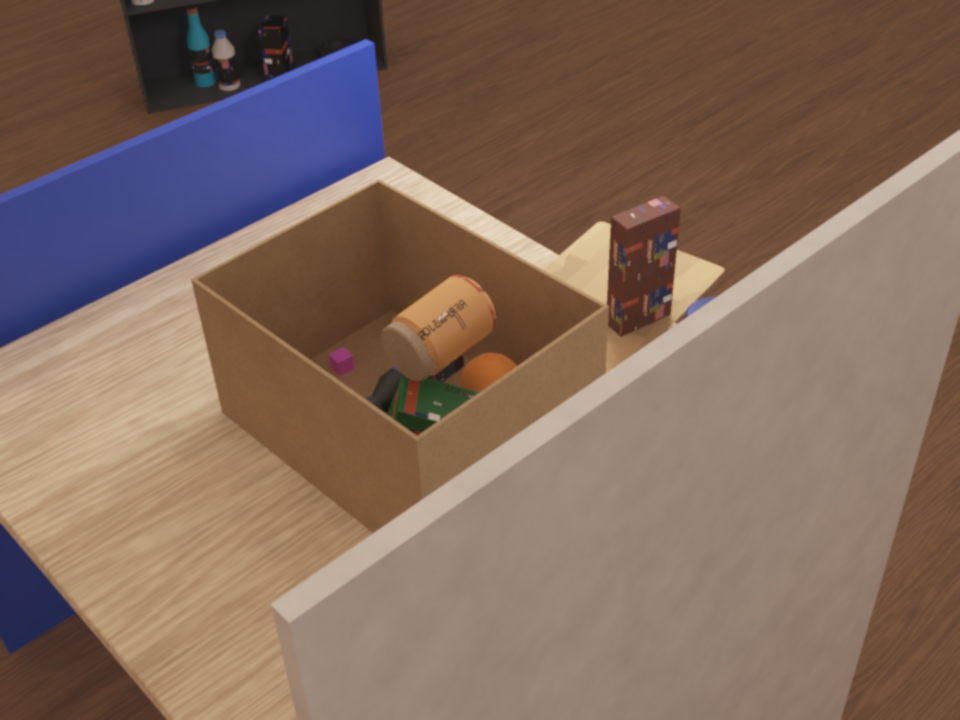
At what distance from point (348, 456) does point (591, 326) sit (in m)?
0.31

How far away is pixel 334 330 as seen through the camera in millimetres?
1679

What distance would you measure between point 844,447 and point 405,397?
1.601 feet

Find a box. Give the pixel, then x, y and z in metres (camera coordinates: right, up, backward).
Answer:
[642,265], at (0.218, 0.127, -1.626)

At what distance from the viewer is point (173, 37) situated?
138.37 inches

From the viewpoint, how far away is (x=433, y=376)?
1.49 m

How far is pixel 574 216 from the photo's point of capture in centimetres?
297.5

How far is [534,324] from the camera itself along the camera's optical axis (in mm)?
1507

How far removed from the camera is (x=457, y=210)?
6.367 feet

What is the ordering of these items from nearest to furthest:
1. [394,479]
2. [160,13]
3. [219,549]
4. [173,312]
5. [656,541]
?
1. [656,541]
2. [394,479]
3. [219,549]
4. [173,312]
5. [160,13]

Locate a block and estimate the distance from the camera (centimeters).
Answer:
[341, 361], 162.9 centimeters

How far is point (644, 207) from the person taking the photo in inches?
63.22

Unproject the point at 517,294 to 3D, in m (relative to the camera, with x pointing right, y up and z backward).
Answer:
(0.046, 0.081, -1.502)

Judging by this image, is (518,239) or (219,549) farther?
(518,239)

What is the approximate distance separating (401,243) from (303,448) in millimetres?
337

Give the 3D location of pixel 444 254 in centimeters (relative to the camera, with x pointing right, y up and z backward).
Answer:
(-4.6, 13.7, -157.6)

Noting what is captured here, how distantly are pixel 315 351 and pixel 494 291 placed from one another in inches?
11.39

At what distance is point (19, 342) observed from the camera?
172.2cm

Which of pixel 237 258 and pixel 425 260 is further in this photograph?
pixel 425 260
